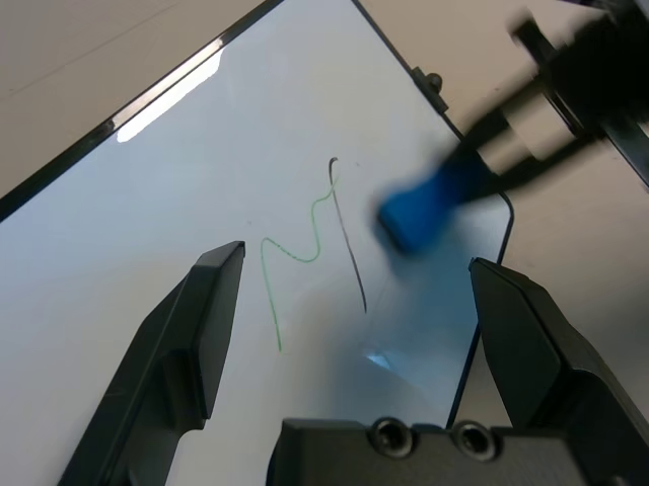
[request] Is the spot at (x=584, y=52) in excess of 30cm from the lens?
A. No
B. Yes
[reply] A
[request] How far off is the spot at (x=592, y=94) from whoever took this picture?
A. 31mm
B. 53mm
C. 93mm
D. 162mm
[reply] D
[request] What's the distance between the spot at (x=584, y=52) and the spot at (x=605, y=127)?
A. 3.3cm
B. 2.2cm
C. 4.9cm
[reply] A
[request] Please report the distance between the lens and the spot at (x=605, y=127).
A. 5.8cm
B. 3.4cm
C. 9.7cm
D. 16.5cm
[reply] D
